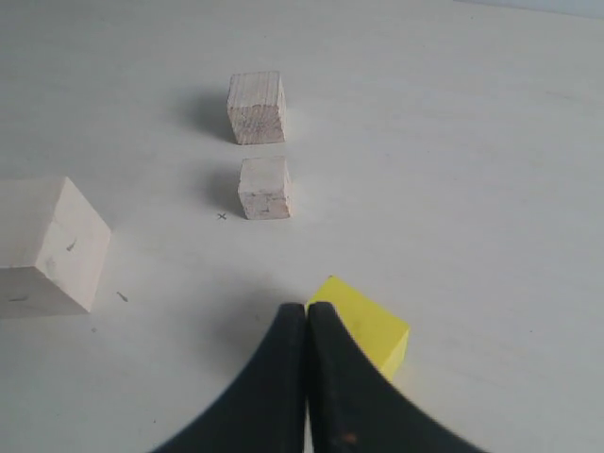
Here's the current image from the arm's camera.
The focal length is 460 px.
Question: tool tip to the small wooden cube at (257,98), distance please
Answer: 0.343 m

Question: The smallest pale wooden cube at (265,183) on the left side of the tool?
Answer: yes

Question: By how much, and which way, is the yellow cube at (380,334) off to the side of the gripper?
Answer: 0.048 m to the right

Question: please estimate depth for the yellow cube at (380,334)
Answer: 0.278 m

Question: Tell me how far into the scene the smallest pale wooden cube at (265,183) sits, measured from the camera.
Answer: 0.389 m

